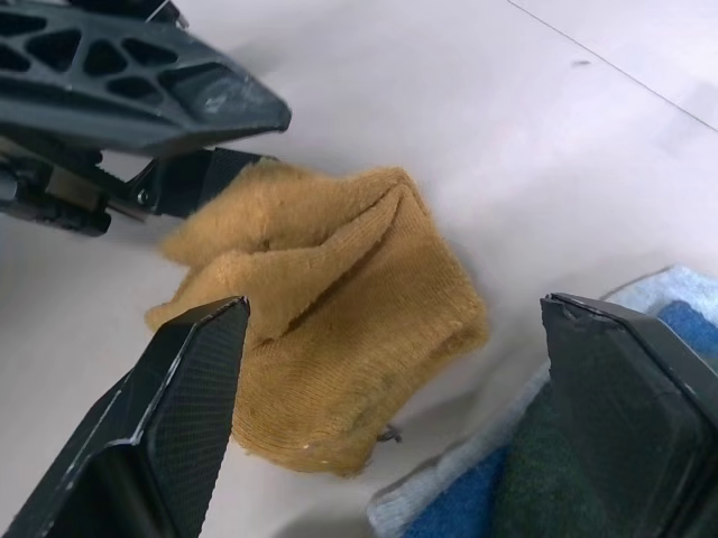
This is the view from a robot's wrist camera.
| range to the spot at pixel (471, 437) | 14.5 cm |
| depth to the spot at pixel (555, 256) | 18.6 cm |
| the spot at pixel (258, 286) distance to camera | 12.5 cm |
